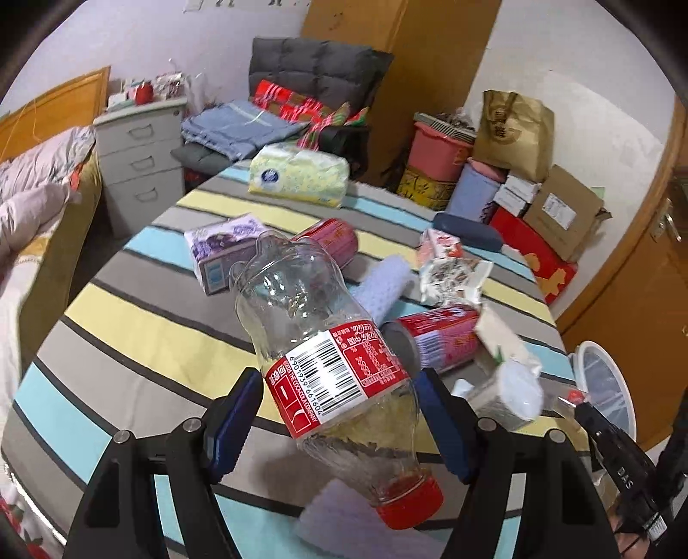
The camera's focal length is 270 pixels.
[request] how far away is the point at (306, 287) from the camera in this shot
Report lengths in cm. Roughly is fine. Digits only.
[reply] 11
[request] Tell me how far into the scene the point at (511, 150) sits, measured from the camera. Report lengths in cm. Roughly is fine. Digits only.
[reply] 67
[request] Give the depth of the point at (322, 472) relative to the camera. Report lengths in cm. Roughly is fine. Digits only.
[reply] 14
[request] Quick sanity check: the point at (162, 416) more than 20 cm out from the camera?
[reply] No
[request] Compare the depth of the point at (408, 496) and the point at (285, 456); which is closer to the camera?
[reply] point at (408, 496)
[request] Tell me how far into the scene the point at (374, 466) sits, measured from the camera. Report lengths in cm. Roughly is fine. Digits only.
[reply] 9
